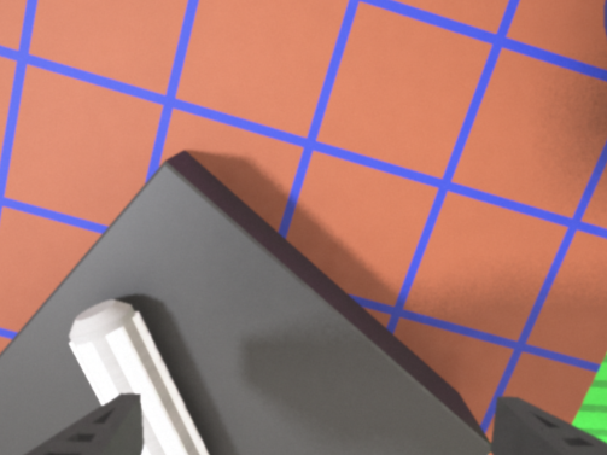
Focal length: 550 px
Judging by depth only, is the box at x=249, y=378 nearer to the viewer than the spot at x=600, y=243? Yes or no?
yes
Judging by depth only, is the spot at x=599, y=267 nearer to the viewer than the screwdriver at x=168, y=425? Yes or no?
no
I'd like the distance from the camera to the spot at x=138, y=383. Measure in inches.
5.1 in
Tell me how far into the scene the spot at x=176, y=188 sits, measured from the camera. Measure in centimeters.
13.6 cm
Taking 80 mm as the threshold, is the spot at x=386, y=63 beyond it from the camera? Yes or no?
yes
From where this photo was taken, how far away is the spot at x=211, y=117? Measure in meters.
0.165 m
